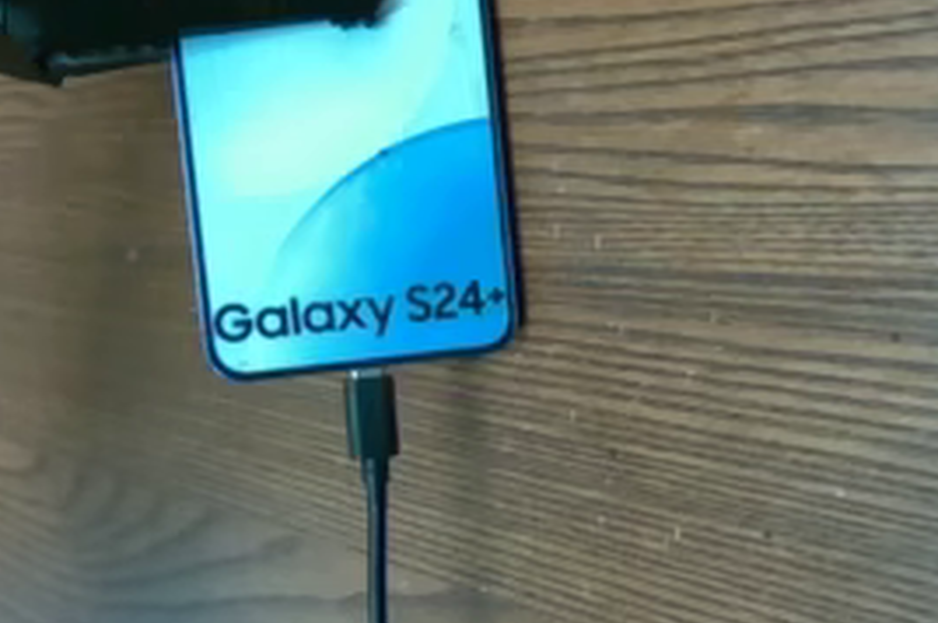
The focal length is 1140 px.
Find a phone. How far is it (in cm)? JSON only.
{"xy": [341, 117], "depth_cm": 27.8}
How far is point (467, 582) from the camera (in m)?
0.311
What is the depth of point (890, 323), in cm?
22.1
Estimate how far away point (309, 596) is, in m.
0.360
